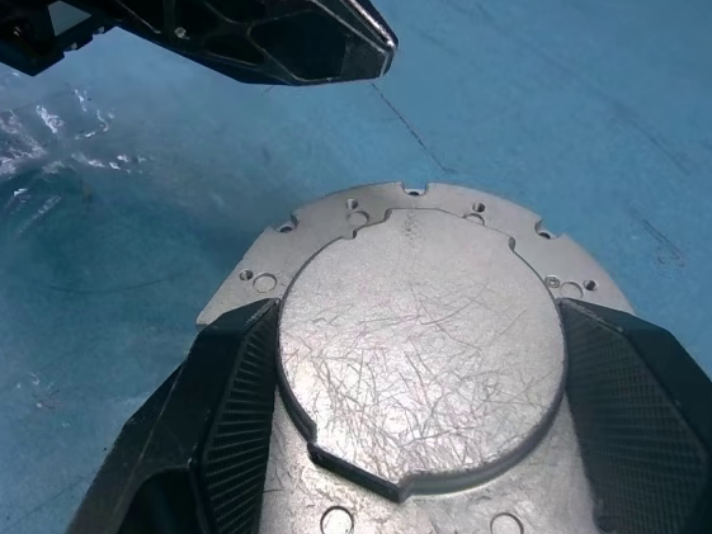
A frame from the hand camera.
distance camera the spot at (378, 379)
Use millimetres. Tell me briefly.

The depth of the spot at (378, 379) is 90 millimetres.

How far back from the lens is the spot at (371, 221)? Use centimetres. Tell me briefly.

The spot at (371, 221) lies at roughly 11.7 centimetres from the camera.

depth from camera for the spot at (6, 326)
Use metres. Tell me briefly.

The depth of the spot at (6, 326) is 0.150 metres.

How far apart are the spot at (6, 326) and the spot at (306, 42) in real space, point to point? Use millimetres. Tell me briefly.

The real-world distance between the spot at (6, 326) and the spot at (306, 42) is approximately 128 millimetres.

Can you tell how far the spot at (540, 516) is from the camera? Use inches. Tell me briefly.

The z-distance from the camera to the spot at (540, 516) is 3.1 inches.

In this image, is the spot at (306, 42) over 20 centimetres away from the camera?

no

